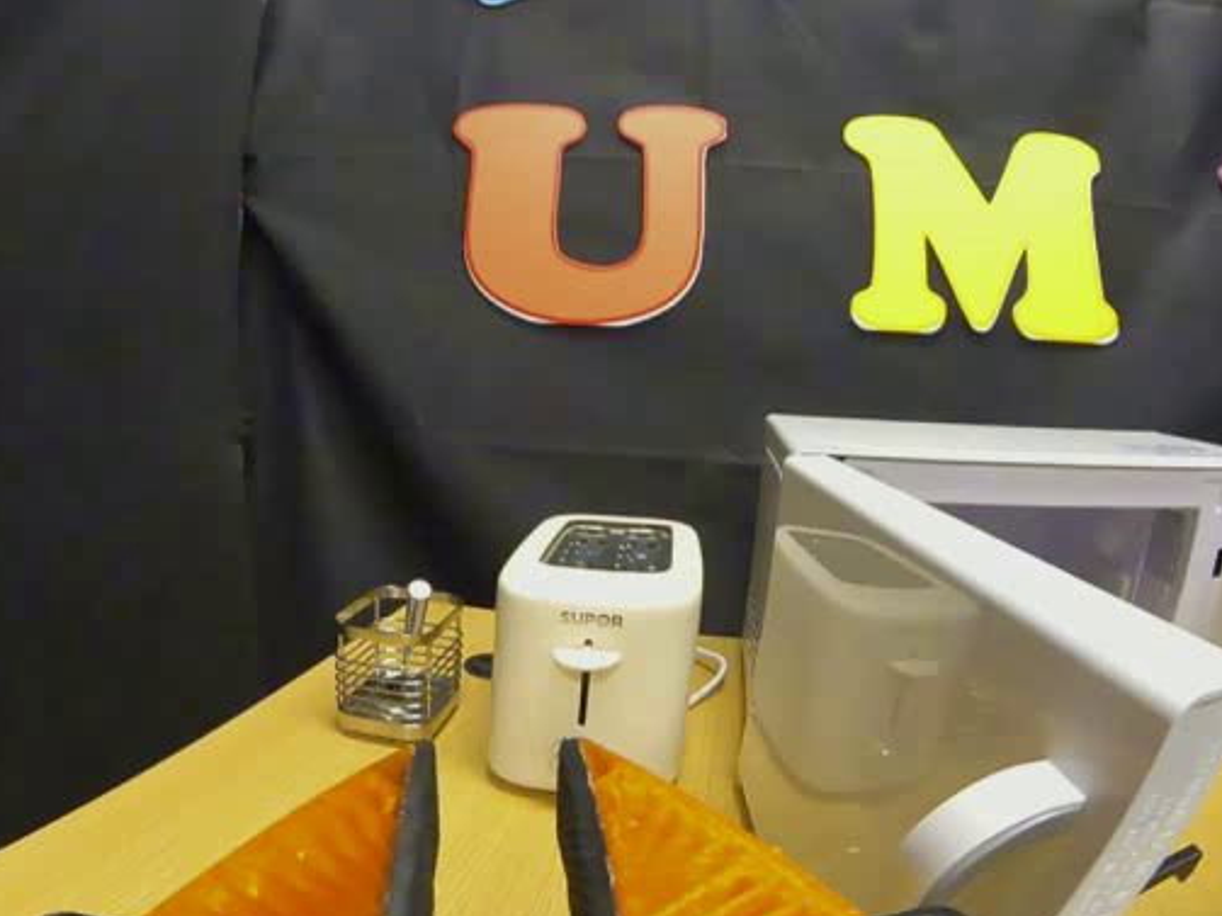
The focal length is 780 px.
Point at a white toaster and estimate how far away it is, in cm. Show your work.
Pixel: (598, 584)
Opposite edges: (493, 645), (694, 662)
Span in the image = √((694 − 493)² + (662 − 645)²) = 202 px
Physical span ≈ 11.1 cm
Depth = focal length × physical span / span in the image = 780 × 11.1 / 202 = 42.9 cm
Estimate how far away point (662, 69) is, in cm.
82.4
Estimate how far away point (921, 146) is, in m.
0.76
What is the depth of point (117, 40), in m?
0.67
